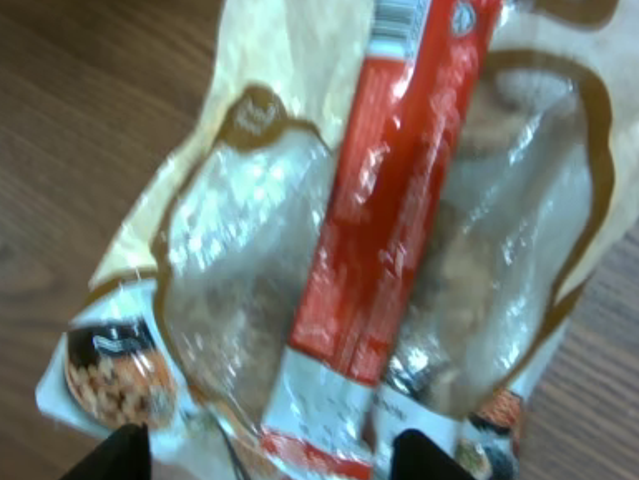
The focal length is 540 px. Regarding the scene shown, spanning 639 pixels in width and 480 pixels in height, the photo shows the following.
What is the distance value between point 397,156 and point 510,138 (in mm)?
29

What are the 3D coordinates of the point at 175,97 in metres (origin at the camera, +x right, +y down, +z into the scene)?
(-0.053, -0.053, 0.197)

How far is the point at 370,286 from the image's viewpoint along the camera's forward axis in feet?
0.471

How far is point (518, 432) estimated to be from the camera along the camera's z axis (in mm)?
157

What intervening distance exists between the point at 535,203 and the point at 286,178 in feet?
0.228

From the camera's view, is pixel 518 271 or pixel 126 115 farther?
pixel 126 115

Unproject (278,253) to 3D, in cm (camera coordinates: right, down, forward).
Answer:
(-1.3, 0.4, 16.0)

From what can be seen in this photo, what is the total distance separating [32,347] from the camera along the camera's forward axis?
0.213m

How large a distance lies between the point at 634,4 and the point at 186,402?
0.164 m

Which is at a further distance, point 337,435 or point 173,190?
point 173,190

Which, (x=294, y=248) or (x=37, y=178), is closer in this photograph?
(x=294, y=248)

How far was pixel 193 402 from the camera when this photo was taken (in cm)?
16.3

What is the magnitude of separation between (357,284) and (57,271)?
13.3cm

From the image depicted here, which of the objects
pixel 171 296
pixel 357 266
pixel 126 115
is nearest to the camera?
pixel 357 266

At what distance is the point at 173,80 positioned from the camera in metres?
0.197

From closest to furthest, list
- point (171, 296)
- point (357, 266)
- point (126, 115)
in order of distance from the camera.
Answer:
point (357, 266), point (171, 296), point (126, 115)

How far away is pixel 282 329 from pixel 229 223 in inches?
1.48

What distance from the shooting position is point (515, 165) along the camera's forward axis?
0.145 metres

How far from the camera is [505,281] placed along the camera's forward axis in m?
0.150

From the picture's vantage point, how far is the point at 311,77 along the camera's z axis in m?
0.162

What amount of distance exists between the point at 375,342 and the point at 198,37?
127mm

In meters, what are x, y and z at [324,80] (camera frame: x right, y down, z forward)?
(0.001, -0.046, 0.159)

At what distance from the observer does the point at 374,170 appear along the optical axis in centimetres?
14.3
